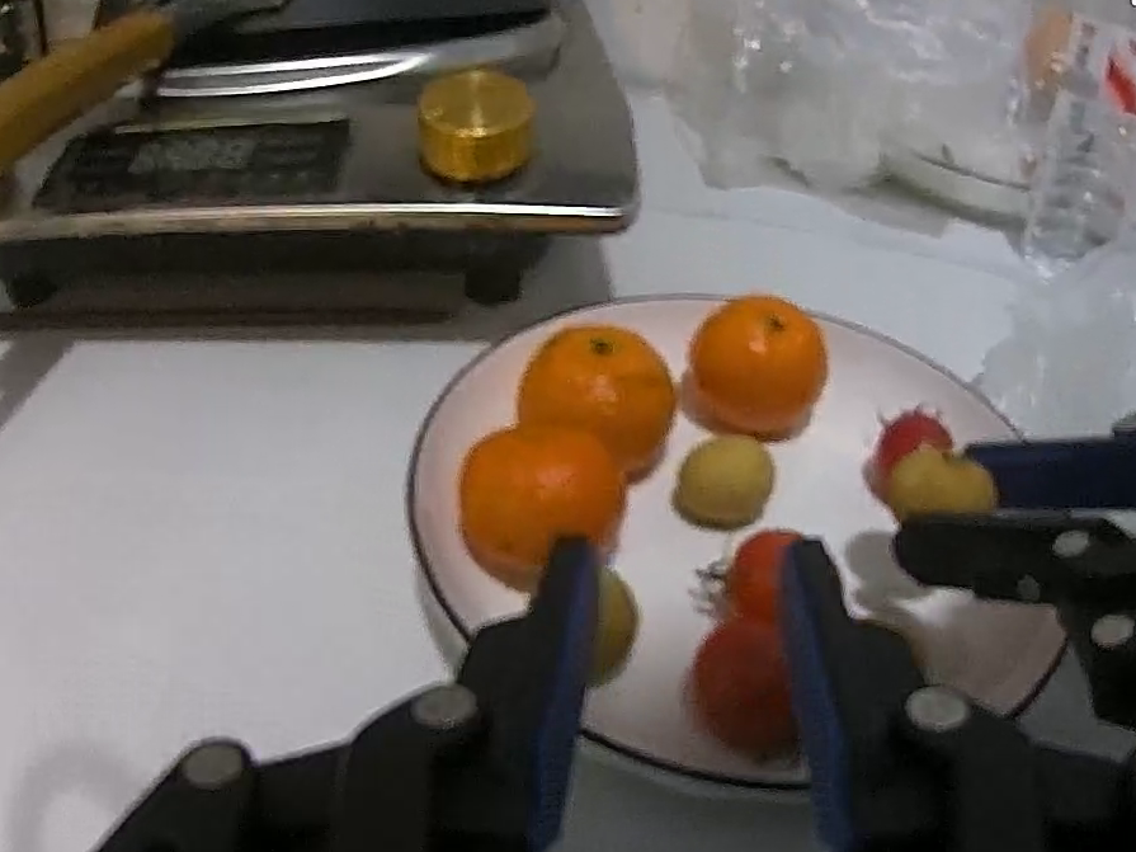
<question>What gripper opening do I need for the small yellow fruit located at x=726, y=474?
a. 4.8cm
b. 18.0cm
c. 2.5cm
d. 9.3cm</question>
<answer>c. 2.5cm</answer>
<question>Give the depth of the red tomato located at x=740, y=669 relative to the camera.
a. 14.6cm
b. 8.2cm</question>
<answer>a. 14.6cm</answer>
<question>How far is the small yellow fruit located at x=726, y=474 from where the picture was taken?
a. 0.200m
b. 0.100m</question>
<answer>a. 0.200m</answer>
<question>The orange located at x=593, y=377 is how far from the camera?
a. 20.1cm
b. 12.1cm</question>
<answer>a. 20.1cm</answer>
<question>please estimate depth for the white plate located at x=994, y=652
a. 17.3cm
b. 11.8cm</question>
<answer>a. 17.3cm</answer>
